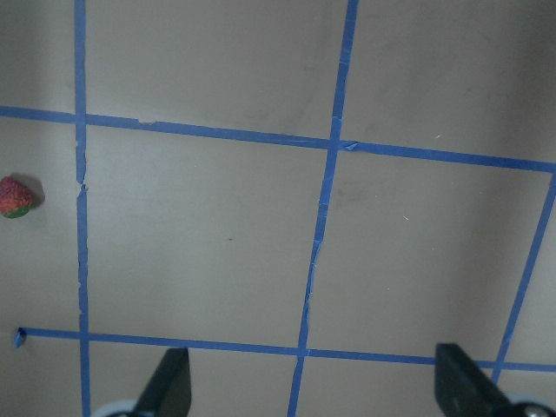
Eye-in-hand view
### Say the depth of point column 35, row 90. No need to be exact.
About 37 centimeters.

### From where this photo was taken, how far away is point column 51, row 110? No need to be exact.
About 38 centimeters.

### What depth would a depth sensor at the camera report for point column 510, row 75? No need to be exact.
About 38 centimeters.

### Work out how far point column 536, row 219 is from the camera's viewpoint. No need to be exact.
About 43 centimeters.

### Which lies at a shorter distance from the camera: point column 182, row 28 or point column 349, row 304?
Point column 182, row 28.

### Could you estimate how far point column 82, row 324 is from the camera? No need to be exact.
About 44 centimeters.

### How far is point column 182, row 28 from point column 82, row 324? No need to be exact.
About 33 centimeters.

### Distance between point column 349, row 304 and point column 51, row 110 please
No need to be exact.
About 36 centimeters.

